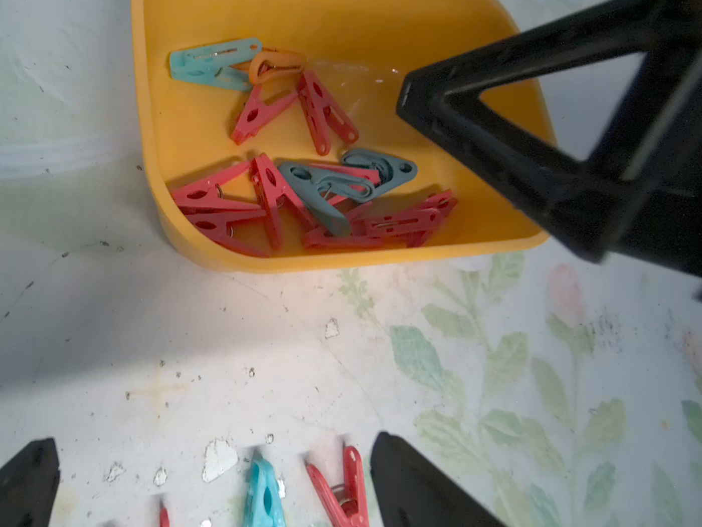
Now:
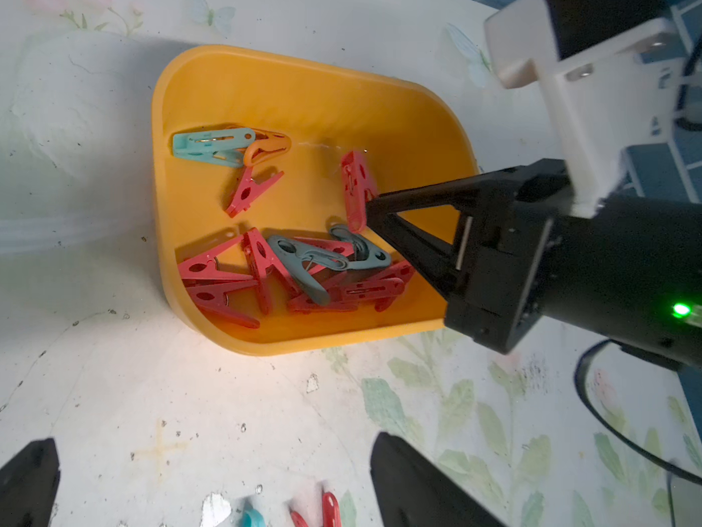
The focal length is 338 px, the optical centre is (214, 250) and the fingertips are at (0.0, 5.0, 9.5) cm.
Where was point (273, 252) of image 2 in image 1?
[285, 180]
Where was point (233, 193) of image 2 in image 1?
[239, 116]
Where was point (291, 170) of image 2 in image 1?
[309, 94]
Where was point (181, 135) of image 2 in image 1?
[179, 52]
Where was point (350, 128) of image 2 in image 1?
[379, 40]
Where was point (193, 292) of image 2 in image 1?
[192, 220]
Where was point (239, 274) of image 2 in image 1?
[246, 203]
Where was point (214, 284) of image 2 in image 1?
[216, 213]
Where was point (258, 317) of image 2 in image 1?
[267, 251]
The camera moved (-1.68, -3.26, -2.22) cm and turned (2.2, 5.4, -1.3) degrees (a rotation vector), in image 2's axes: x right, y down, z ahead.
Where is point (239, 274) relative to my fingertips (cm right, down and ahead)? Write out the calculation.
Same point in image 1: (246, 203)
Lens distortion: small, but non-square pixels can throw off triangulation
Estimated depth ≈ 22.7 cm
Right of the camera = (x - centre x) × depth / focal length = (239 - 214) × 22.7 / 338 = 1.7 cm
Down from the camera = (y - centre y) × depth / focal length = (274 - 250) × 22.7 / 338 = 1.6 cm
From the fingertips = (right, down, depth) - fingertips = (1.7, 1.6, 22.7) - (0.0, 5.0, 9.5) = (1.7, -3.4, 13.2) cm
Between the fingers? no
